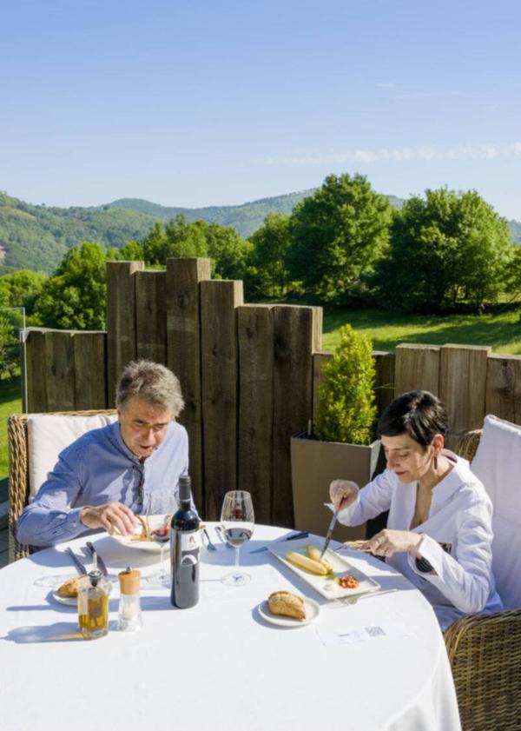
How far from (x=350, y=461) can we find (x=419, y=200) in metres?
32.4

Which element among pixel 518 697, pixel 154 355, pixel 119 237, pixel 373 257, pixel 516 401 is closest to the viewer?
pixel 518 697

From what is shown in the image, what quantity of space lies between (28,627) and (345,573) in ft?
2.64

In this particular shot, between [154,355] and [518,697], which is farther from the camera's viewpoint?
[154,355]

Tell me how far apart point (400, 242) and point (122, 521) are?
31.6m

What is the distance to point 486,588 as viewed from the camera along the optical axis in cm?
194

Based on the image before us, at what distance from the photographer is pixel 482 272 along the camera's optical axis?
100 ft

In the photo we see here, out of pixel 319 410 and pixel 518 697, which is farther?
pixel 319 410

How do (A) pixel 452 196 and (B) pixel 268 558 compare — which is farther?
(A) pixel 452 196

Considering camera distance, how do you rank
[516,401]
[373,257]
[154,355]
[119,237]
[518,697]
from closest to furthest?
[518,697] → [516,401] → [154,355] → [373,257] → [119,237]

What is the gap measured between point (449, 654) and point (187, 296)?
250 cm

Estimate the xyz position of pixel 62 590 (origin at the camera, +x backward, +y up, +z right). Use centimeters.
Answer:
(-172, -54, -48)

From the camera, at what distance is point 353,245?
123ft

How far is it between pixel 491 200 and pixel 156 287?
33.1m

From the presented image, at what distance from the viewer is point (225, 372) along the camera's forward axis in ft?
12.5

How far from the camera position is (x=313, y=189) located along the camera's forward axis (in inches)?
1555

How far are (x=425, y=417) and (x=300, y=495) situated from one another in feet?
4.38

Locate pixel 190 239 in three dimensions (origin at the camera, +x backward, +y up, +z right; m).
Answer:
(-51.91, 9.18, -5.10)

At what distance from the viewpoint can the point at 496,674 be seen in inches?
75.9

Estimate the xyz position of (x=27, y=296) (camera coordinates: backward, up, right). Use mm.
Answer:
(-42156, 4063, -13809)

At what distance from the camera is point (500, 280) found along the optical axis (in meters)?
30.5

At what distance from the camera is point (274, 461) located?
146 inches

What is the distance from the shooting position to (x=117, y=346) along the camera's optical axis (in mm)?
4137
